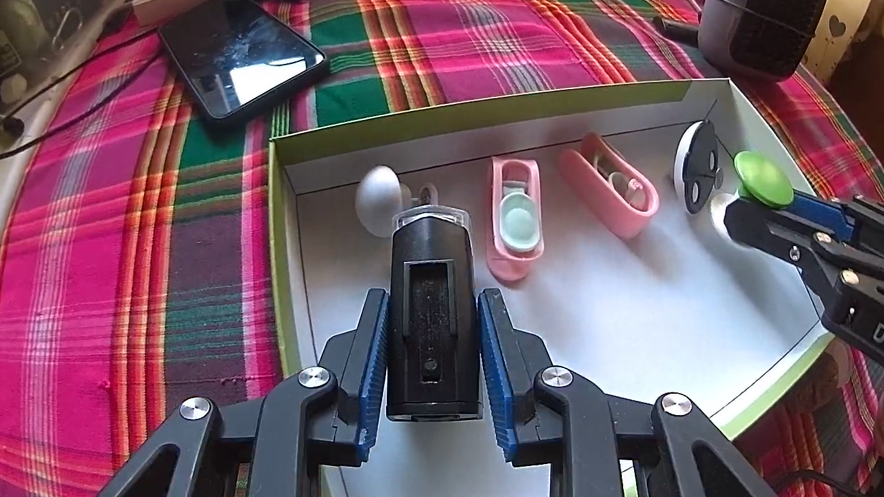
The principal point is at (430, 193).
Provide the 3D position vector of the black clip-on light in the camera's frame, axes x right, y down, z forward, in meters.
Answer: -0.001, 0.031, 0.109
